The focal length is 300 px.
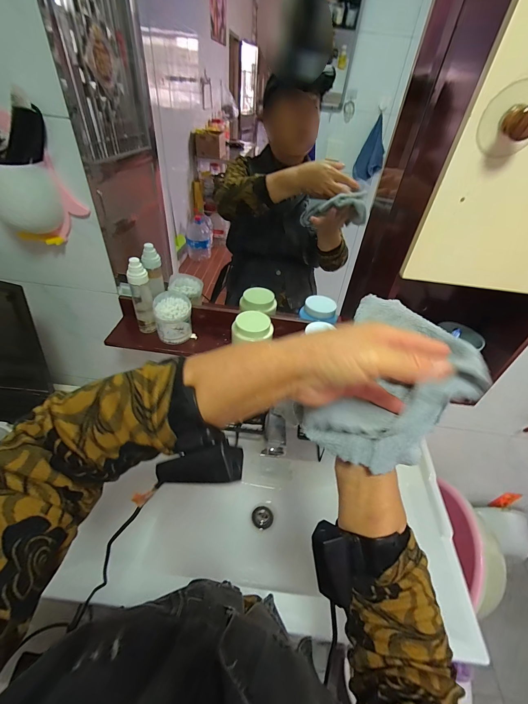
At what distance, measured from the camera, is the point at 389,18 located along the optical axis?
4.631 feet

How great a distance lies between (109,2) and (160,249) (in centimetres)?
126.2

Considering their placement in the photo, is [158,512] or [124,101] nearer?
[158,512]

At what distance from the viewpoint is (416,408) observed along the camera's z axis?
0.275 meters

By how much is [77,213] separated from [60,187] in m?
0.051

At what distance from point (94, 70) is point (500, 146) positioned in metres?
1.677

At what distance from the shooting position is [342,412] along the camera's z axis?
0.937 feet

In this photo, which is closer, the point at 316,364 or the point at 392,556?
the point at 316,364

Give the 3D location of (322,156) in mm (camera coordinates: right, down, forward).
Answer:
(370, -1229, 1880)

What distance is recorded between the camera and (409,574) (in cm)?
28.6

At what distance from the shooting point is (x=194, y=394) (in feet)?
0.767

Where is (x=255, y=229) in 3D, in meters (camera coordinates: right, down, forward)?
(-0.031, -0.427, 1.042)

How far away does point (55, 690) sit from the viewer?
18.7 centimetres

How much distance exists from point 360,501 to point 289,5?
2173 mm

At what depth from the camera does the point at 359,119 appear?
173.3 centimetres

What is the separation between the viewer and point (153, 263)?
0.611 m

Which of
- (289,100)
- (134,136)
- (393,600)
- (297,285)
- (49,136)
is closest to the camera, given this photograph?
(393,600)

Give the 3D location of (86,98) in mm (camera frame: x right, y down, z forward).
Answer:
(-745, -1062, 1255)

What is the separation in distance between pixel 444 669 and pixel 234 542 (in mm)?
570

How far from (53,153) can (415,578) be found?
0.741 m

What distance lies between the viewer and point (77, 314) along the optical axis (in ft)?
2.411

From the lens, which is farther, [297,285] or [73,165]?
[297,285]

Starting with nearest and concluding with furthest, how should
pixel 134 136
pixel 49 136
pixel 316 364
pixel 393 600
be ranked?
1. pixel 316 364
2. pixel 393 600
3. pixel 49 136
4. pixel 134 136
